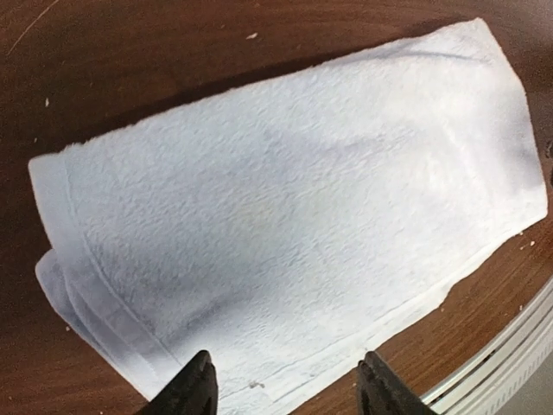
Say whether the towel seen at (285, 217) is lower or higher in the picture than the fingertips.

higher

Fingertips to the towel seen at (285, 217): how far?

roughly 2.8 in

